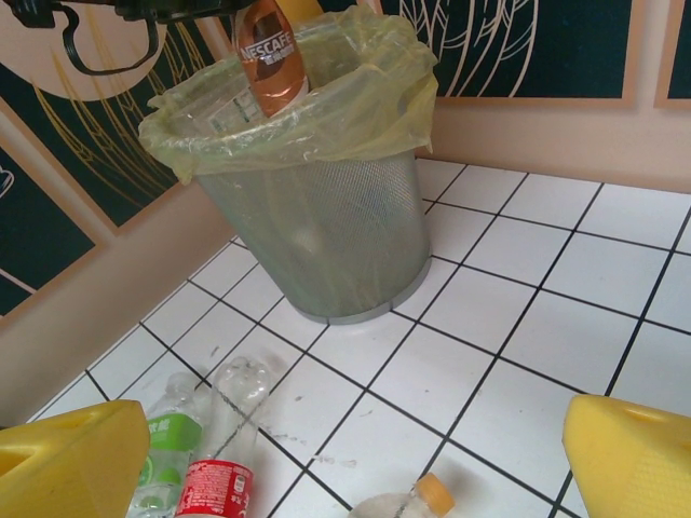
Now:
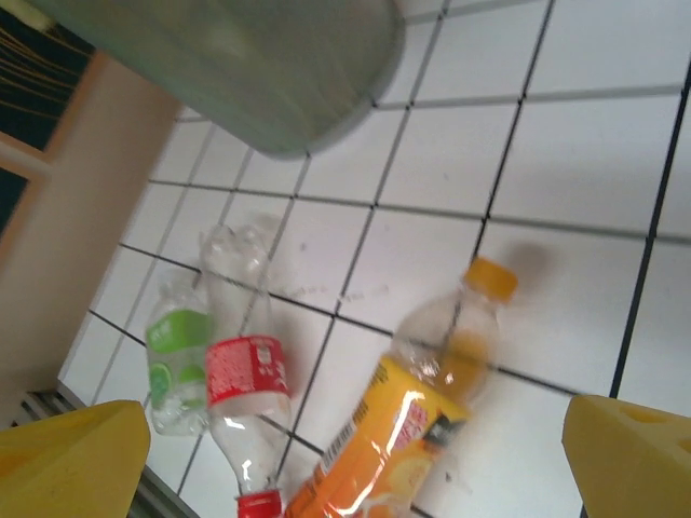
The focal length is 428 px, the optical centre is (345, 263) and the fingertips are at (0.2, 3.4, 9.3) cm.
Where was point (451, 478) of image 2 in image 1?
out of view
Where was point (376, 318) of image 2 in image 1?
[338, 486]
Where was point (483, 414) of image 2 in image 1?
out of view
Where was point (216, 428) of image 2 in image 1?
out of view
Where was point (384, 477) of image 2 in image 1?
out of view
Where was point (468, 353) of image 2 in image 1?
out of view
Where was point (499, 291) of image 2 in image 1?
[438, 508]
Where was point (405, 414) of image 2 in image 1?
out of view
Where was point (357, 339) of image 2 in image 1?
[318, 498]
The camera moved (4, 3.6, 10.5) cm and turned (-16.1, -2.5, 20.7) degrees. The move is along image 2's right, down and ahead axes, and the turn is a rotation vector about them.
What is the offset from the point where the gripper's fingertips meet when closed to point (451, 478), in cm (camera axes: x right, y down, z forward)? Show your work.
In image 1: out of view, so can't triangulate
Depth by eye ≈ 26.1 cm
Right of the camera ≈ 6.5 cm
Down from the camera ≈ 13.3 cm
Offset = (right, down, depth) - fingertips = (6.5, 13.3, 26.1) - (0.2, 3.4, 9.3) = (6.3, 9.9, 16.8) cm
Between the fingers? no
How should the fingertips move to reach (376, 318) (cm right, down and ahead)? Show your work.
In image 1: (338, 486)
Lens distortion: small
Corrected for the turn = (338, 486) rotated by (16.1, 2.5, -20.7) degrees = (408, 339)
Shift in x = 408 - 376 = 32 px
Pixels from centre = 408 - 345 = 63 px
Depth = (focal length * move right - pixels from centre * move ahead) / shift = (428 * 4 - 63 * 10.5) / 32 = (1712 - 661.5) / 32 = 1050.5 / 32 = 32.8 cm
Right of the camera = (x - centre x) * depth / focal length = (376 - 345) * 32.8 / 428 = 2.4 cm
Down from the camera = (y - centre y) * depth / focal length = (318 - 263) * 32.8 / 428 = 4.2 cm
Offset = (right, down, depth) - fingertips = (2.4, 4.2, 32.8) - (0.2, 3.4, 9.3) = (2.2, 0.8, 23.5) cm
Between the fingers? no
